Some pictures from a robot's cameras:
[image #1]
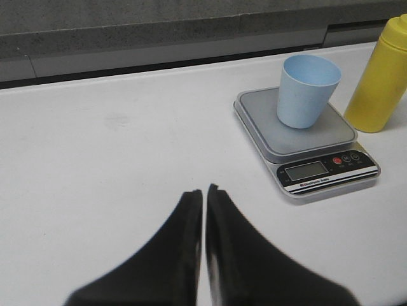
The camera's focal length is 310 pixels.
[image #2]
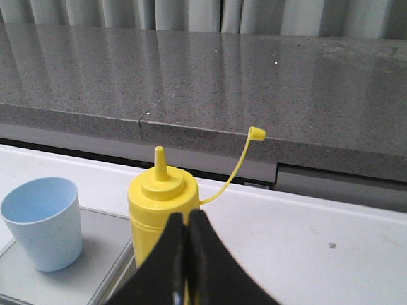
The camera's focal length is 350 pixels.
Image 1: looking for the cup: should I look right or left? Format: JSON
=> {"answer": "right"}
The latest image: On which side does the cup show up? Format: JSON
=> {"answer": "left"}
